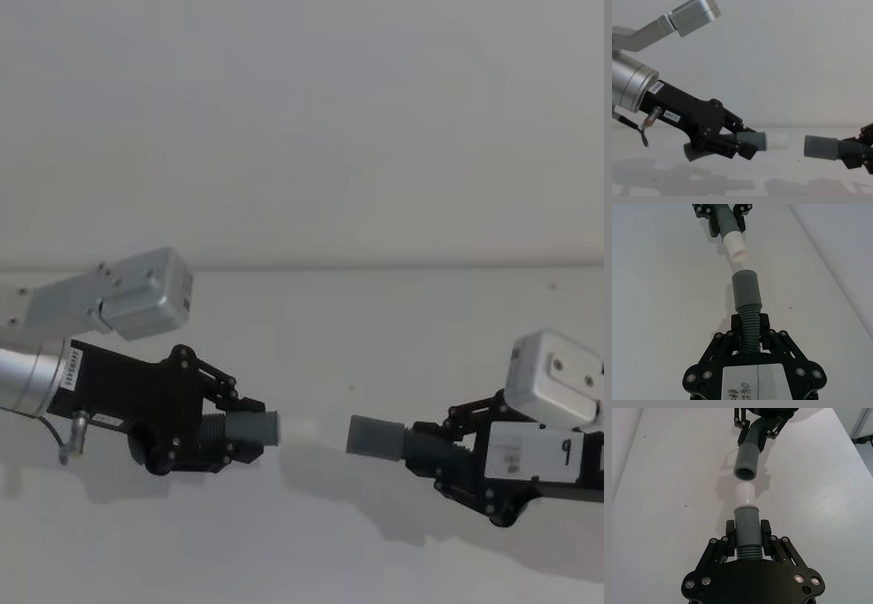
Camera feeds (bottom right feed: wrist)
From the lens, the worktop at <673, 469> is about 15 inches away.
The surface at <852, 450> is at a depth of 11 inches.
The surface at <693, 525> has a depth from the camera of 12 inches.
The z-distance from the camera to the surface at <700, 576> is 4 inches.
